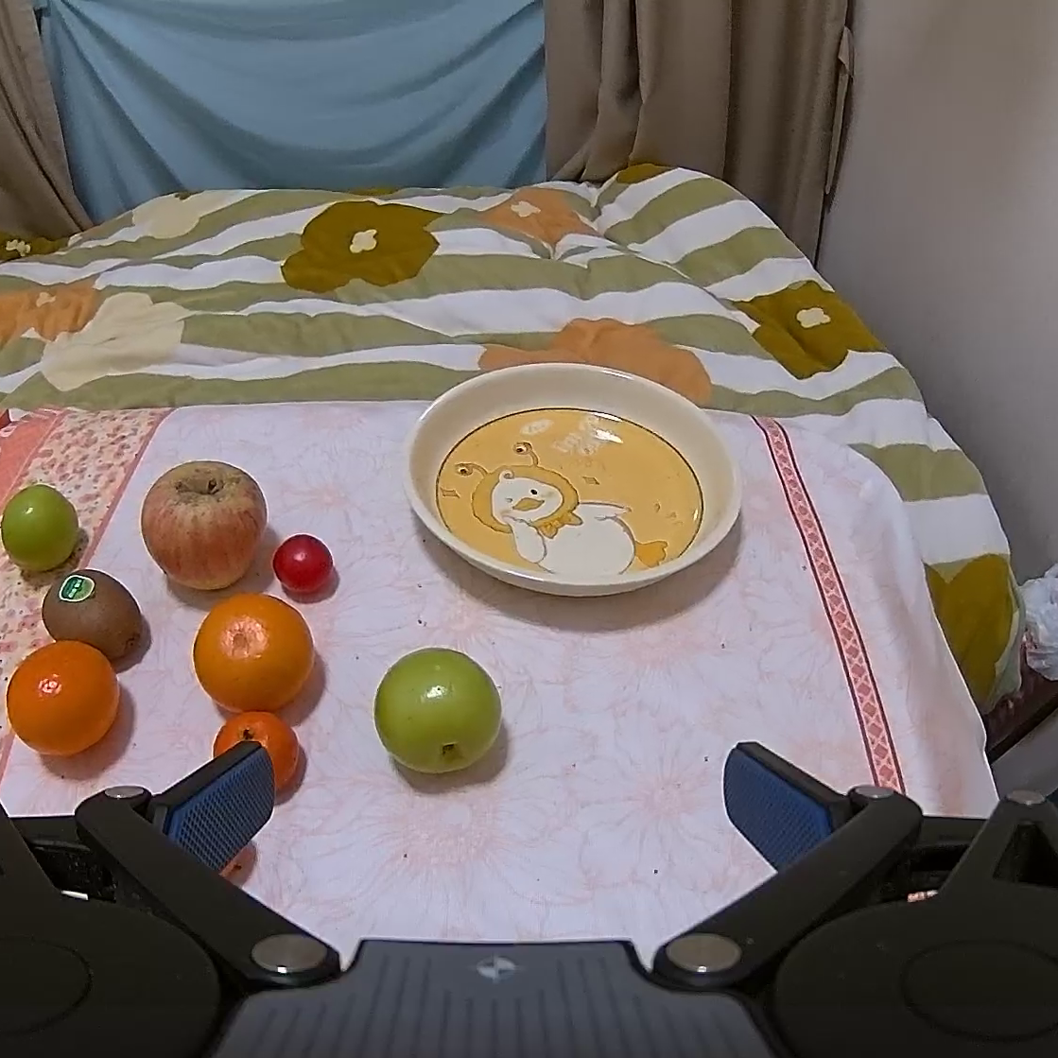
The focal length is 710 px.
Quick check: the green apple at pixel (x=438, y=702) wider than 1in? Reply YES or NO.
YES
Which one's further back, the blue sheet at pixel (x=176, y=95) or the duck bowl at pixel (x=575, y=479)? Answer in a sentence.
Of the blue sheet at pixel (x=176, y=95) and the duck bowl at pixel (x=575, y=479), the more distant from the viewpoint is the blue sheet.
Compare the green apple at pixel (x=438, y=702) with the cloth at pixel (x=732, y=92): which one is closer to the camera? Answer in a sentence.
Weighing the green apple at pixel (x=438, y=702) against the cloth at pixel (x=732, y=92) for camera distance, the nearer is the green apple.
